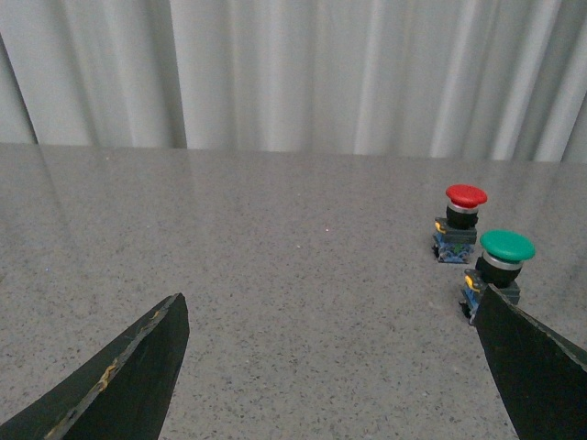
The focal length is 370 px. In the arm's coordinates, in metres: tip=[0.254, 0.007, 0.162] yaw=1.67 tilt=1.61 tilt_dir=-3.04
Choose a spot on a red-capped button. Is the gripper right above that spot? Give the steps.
Red-capped button: pixel (465, 196)
Going straight down, the gripper lands: below the image
Error right in the image ≈ 0.157 m
Error up in the image ≈ 0.241 m
Image right, in the arm's axes = (cos(yaw), sin(yaw)) = (cos(1.67), sin(1.67)) = (-0.099, 0.995)
Image up, in the arm's axes = (-sin(yaw), cos(yaw)) = (-0.995, -0.099)
Move = error right · image right + error up · image up = 0.157 · (-0.099, 0.995) + 0.241 · (-0.995, -0.099) = (-0.255, 0.132) m
New position = tip + move = (0.254, 0.007) + (-0.255, 0.132) = (-0.001, 0.139) m
Distance to move = √((-0.255)² + 0.132²) = 0.287 m
Lined up (within 0.02 m)? 0.287 ≥ 0.02, so no
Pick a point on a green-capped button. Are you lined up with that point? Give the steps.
Green-capped button: pixel (508, 247)
Going straight down, the gripper lands: below the image
Error right in the image ≈ 0.154 m
Error up in the image ≈ 0.155 m
Image right, in the arm's axes = (cos(yaw), sin(yaw)) = (cos(1.67), sin(1.67)) = (-0.099, 0.995)
Image up, in the arm's axes = (-sin(yaw), cos(yaw)) = (-0.995, -0.099)
Move = error right · image right + error up · image up = 0.154 · (-0.099, 0.995) + 0.155 · (-0.995, -0.099) = (-0.169, 0.138) m
New position = tip + move = (0.254, 0.007) + (-0.169, 0.138) = (0.085, 0.145) m
Distance to move = √((-0.169)² + 0.138²) = 0.218 m
Lined up (within 0.02 m)? 0.218 ≥ 0.02, so no
